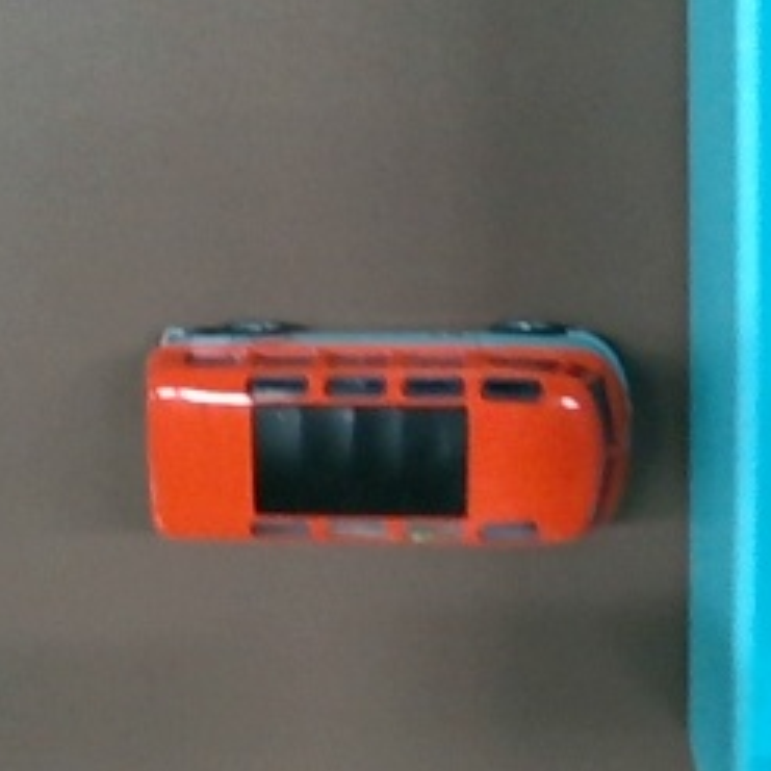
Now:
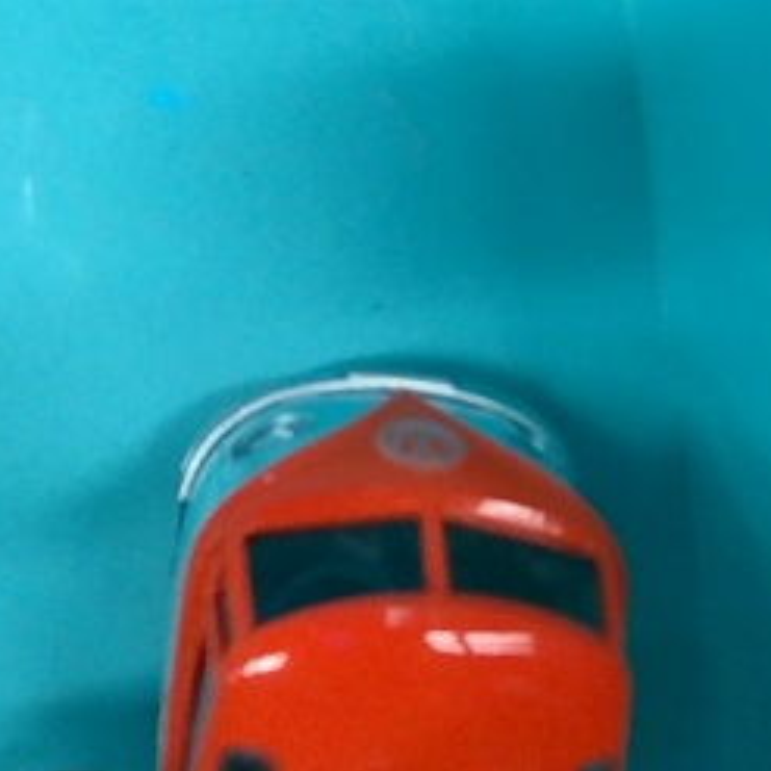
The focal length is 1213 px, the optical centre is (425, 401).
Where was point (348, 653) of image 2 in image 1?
out of view
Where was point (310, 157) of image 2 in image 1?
out of view
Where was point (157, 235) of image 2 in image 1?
out of view
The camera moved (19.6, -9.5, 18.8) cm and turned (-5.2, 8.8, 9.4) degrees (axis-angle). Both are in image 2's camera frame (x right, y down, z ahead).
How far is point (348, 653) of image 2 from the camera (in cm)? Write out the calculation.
Match in image 1: out of view, so can't triangulate
Depth by eye: about 10.7 cm
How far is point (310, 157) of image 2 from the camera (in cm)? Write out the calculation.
Match in image 1: out of view, so can't triangulate
Depth by eye: about 15.0 cm
